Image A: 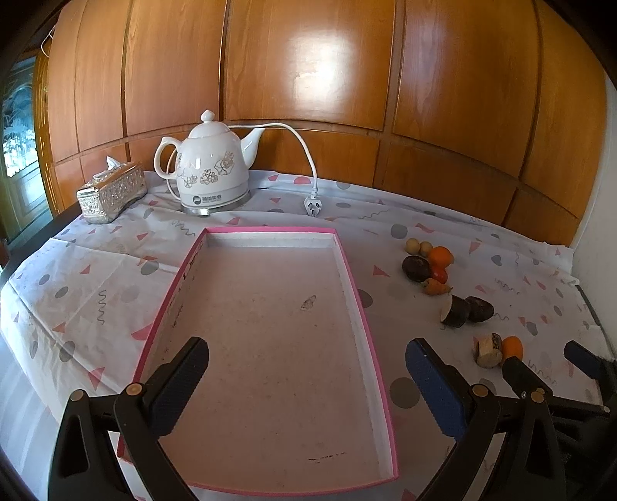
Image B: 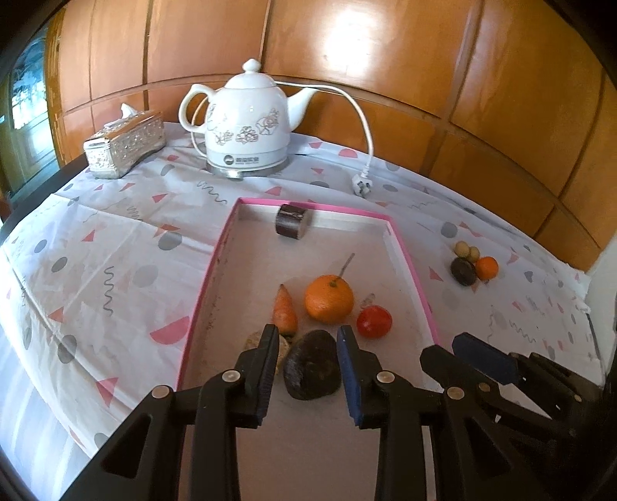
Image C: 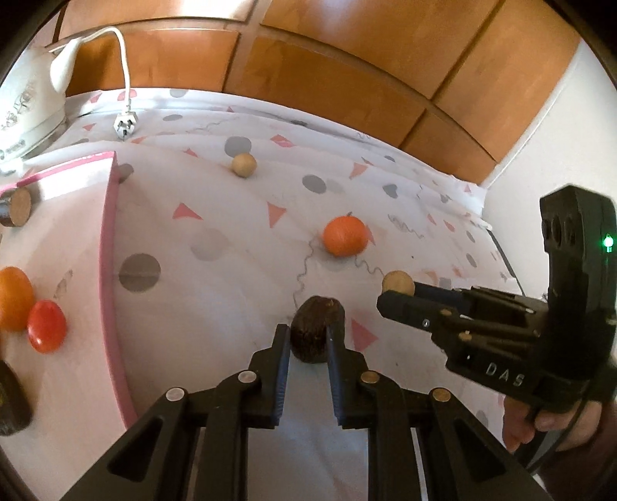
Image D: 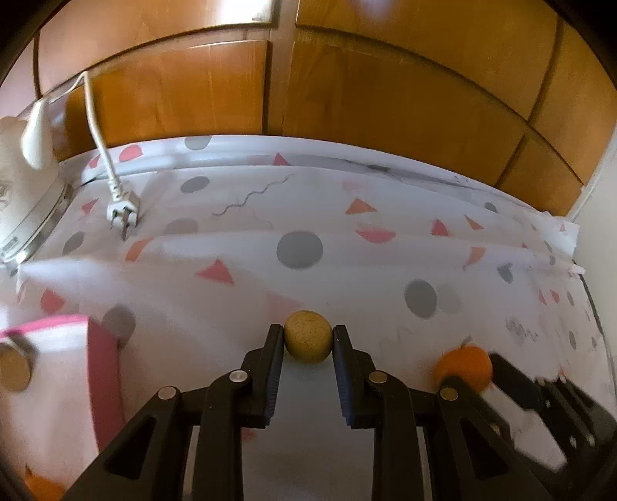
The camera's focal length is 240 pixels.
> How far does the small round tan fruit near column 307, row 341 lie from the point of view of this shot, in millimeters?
108 mm
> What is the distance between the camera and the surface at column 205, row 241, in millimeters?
154 mm
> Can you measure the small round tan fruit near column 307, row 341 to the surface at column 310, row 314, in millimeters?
14 mm
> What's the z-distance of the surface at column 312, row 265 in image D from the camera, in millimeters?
161 mm
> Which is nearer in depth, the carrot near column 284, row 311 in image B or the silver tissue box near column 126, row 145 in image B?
the carrot
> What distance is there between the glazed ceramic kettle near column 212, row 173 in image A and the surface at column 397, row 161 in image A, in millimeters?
389 mm
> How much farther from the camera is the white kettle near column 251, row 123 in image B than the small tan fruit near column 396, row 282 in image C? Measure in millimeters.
138 mm
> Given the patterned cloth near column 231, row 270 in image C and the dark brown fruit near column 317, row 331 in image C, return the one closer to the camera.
the dark brown fruit
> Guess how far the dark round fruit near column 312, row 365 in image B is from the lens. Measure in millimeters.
138 mm
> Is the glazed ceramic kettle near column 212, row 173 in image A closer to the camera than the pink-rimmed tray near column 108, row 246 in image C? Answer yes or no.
no
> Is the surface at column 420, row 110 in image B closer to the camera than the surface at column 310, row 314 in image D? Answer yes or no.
no
